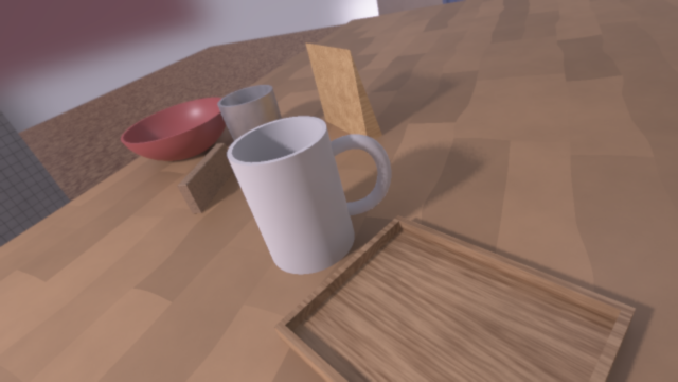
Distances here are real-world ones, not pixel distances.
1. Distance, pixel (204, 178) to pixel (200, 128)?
10.3 cm
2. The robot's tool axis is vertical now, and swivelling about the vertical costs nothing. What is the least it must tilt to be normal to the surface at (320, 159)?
90°
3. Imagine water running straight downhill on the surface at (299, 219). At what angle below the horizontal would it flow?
90°
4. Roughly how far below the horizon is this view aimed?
33°
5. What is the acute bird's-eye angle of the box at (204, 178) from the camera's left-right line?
79°
